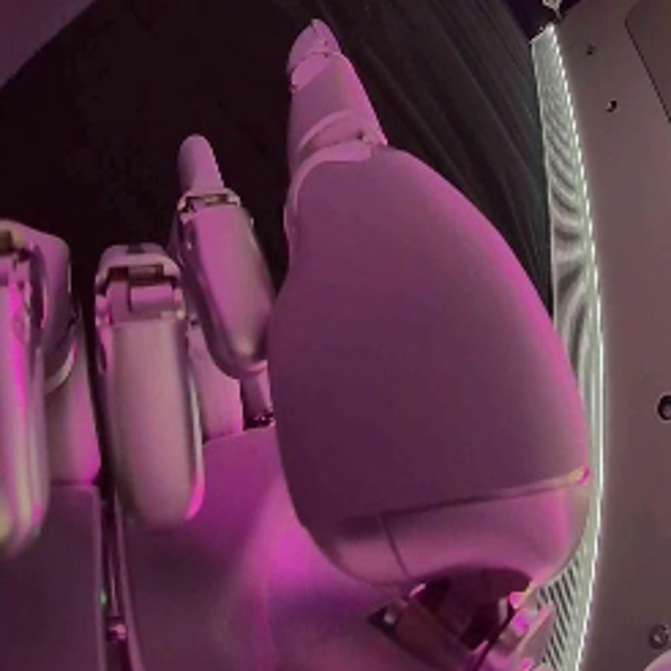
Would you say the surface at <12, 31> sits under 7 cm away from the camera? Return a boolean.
false
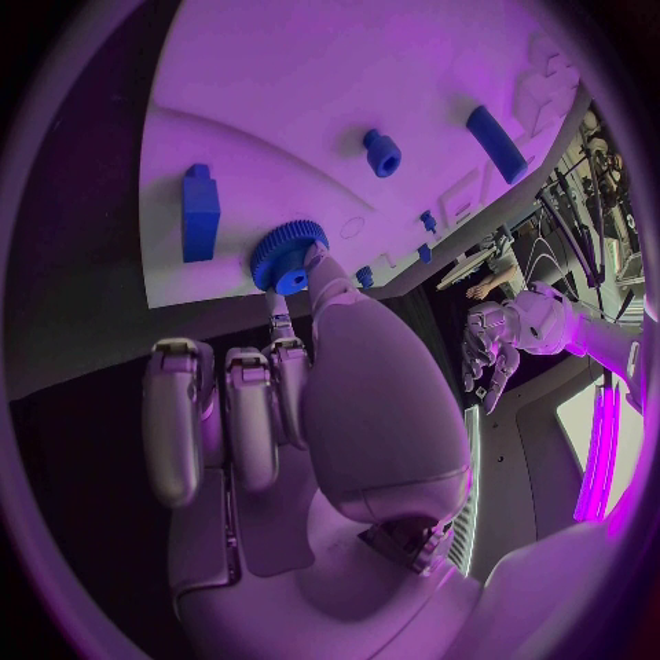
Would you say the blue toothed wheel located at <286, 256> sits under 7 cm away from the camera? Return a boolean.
false
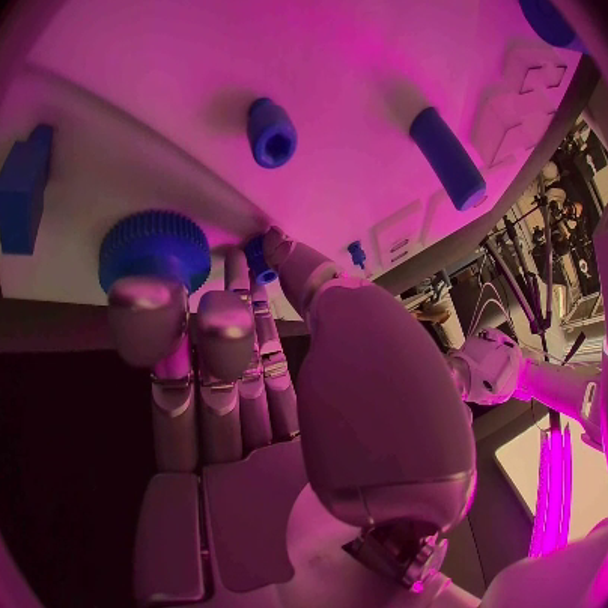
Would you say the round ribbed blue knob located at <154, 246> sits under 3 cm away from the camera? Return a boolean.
false
